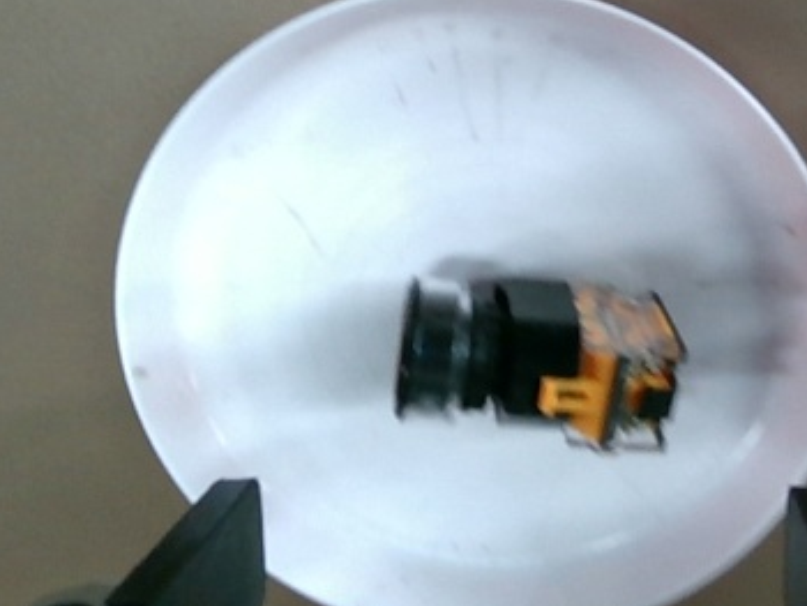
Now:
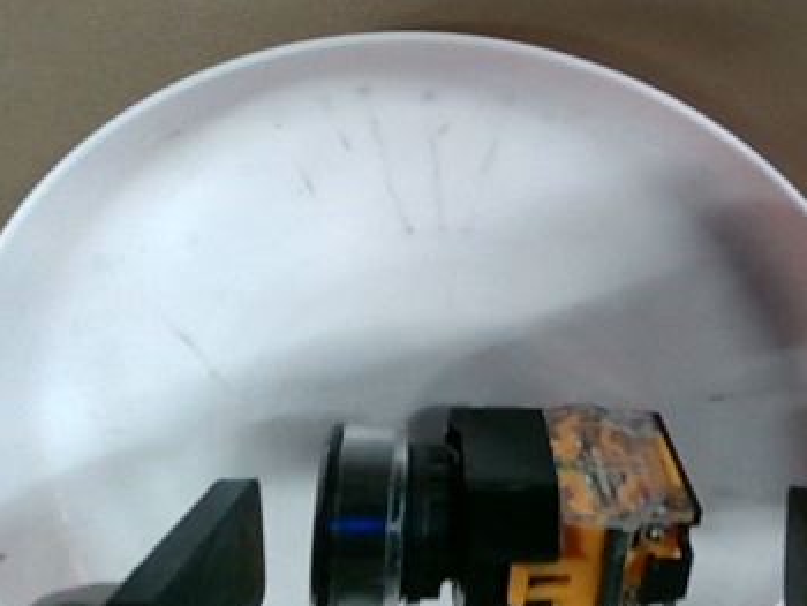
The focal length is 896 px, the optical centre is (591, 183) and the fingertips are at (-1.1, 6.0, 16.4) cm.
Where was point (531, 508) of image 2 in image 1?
[560, 340]
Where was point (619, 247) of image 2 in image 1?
[635, 162]
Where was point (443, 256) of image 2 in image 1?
[500, 160]
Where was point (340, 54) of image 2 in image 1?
out of view
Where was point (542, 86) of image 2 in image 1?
[585, 29]
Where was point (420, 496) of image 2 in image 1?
[479, 331]
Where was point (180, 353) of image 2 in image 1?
[290, 226]
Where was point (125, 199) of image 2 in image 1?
[259, 102]
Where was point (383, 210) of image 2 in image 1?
[457, 121]
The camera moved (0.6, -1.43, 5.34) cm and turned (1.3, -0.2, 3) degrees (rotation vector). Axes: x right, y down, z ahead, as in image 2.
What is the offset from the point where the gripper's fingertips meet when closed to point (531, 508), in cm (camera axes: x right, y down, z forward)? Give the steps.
Match in image 1: (560, 340)
Lens distortion: small
Without the rotation = (560, 340) rotated by (-1.3, 0.2, -3) degrees = (572, 362)
Shift in y = 362 - 508 = -146 px
Pixels from centre = 362 - 183 = 179 px
Depth = (focal length · move down - pixels from centre · move ahead) / shift = (896 · (-1.43) - 179 · 5.34) / (-146) = (-1281.28 - 955.86) / (-146) = -2237.14 / (-146) = 15.3 cm
Right of the camera = (x - centre x) · depth / focal length = (531 - 591) · 15.3 / 896 = -1.0 cm
Down from the camera = (y - centre y) · depth / focal length = (508 - 183) · 15.3 / 896 = 5.5 cm
Offset = (right, down, depth) - fingertips = (-1.0, 5.5, 15.3) - (-1.1, 6.0, 16.4) = (0.1, -0.5, -1.1) cm
Would closing now pinch that exact spot? yes
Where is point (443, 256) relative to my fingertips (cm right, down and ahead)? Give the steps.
Match in image 1: (500, 160)
Lens distortion: small
Without the rotation = (500, 160) rotated by (-1.3, 0.2, -3) degrees = (503, 185)
Shift in y = 185 - 256 = -71 px
Pixels from centre = 185 - 183 = 2 px
Depth = (focal length · move down - pixels from centre · move ahead) / shift = (896 · (-1.43) - 2 · 5.34) / (-71) = (-1281.28 - 10.68) / (-71) = -1291.96 / (-71) = 18.2 cm
Right of the camera = (x - centre x) · depth / focal length = (443 - 591) · 18.2 / 896 = -3.0 cm
Down from the camera = (y - centre y) · depth / focal length = (256 - 183) · 18.2 / 896 = 1.5 cm
Offset = (right, down, depth) - fingertips = (-3.0, 1.5, 18.2) - (-1.1, 6.0, 16.4) = (-1.9, -4.5, 1.8) cm
Would closing now pinch that exact spot? no
